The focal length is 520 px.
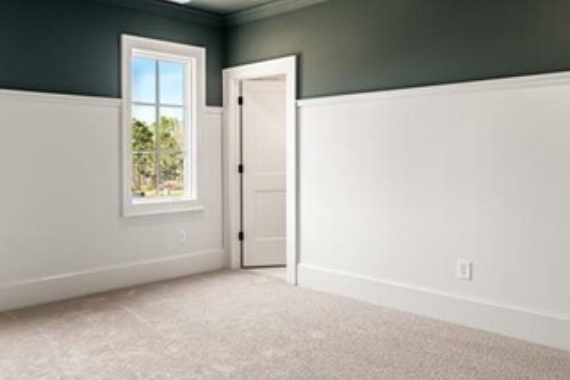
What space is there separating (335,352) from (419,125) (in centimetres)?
186

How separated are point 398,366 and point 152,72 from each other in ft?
11.1

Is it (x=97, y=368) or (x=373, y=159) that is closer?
(x=97, y=368)

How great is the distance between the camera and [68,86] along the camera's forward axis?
4.20 meters

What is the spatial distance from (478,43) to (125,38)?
2.93 m

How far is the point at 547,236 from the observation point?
3.74 metres

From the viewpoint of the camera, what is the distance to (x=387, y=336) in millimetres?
3779

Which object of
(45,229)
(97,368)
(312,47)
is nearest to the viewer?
(97,368)

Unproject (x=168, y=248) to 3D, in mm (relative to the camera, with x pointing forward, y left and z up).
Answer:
(5084, 1167, -572)

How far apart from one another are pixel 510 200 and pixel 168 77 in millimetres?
3224

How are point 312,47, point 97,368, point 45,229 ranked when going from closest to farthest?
point 97,368, point 45,229, point 312,47

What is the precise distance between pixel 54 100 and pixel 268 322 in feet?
8.07

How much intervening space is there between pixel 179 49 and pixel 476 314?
3479mm

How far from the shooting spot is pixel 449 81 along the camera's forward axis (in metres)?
4.11

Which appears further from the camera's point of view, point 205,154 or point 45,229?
point 205,154

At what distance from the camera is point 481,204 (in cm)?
399

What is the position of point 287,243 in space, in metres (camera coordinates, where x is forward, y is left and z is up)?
(5.12, 0.01, -0.50)

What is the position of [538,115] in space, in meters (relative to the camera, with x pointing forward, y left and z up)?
(3.71, -1.64, 0.51)

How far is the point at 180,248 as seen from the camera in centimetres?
520

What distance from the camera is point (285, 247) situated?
220 inches

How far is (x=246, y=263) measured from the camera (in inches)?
223

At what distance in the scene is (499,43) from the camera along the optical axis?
3873mm
